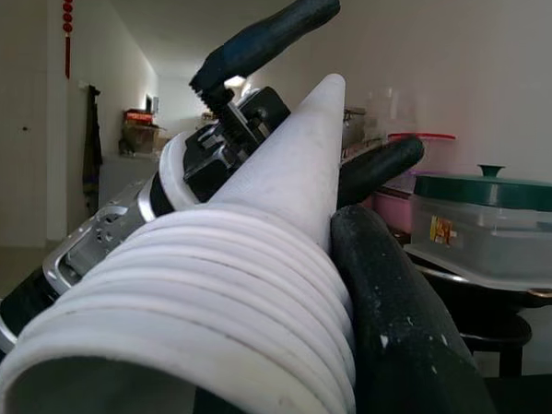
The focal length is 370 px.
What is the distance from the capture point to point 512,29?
31.61 inches

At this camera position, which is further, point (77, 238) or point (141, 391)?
point (77, 238)

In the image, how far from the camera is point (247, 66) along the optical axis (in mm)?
139

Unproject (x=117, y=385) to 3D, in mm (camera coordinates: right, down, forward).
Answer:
(-30, 34, 71)

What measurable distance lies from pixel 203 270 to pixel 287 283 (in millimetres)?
14

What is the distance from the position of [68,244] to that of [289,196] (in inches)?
8.43

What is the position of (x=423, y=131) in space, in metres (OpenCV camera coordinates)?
(0.368, -0.188, 0.920)

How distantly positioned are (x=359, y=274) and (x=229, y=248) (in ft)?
0.074

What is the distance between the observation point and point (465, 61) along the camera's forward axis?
33.40 inches

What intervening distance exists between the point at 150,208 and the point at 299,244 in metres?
0.155

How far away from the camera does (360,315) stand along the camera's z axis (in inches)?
2.37

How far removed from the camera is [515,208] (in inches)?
22.35

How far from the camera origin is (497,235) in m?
0.569

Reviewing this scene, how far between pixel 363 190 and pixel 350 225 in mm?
86

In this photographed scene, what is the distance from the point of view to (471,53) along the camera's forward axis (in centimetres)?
84.1

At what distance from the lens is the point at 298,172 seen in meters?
0.090

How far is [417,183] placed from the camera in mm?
768

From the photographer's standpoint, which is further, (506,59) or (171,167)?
(506,59)

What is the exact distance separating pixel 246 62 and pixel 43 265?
0.200 metres

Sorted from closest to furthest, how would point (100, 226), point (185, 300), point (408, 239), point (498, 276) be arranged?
point (185, 300), point (100, 226), point (498, 276), point (408, 239)

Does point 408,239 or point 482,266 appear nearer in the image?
point 482,266

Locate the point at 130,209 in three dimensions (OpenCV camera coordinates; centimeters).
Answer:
(-8.3, 0.2, 21.5)

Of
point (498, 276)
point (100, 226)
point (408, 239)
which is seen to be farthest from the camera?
point (408, 239)
